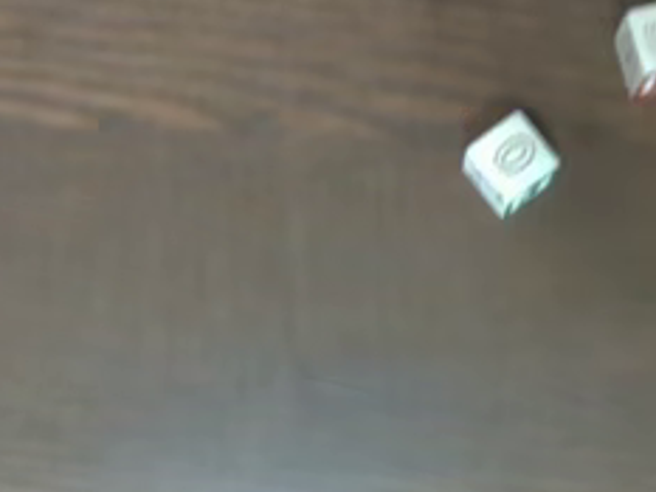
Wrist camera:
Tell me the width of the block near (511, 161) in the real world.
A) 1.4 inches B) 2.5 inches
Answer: A
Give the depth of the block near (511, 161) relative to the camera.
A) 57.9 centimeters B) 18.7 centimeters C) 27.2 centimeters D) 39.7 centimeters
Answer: D
